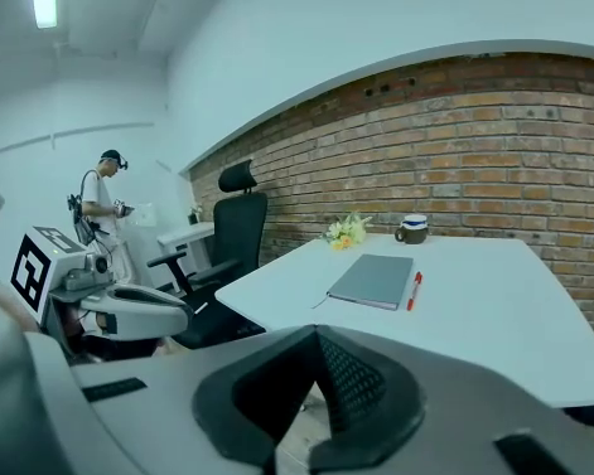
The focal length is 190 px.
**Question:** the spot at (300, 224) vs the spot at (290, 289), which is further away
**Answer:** The spot at (300, 224)

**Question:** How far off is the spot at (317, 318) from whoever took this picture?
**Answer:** 341 millimetres

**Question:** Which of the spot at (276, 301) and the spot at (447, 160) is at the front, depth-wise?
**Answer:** The spot at (276, 301)

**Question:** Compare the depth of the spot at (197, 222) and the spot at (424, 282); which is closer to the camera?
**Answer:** The spot at (424, 282)

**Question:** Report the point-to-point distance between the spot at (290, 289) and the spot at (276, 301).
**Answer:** 56 millimetres

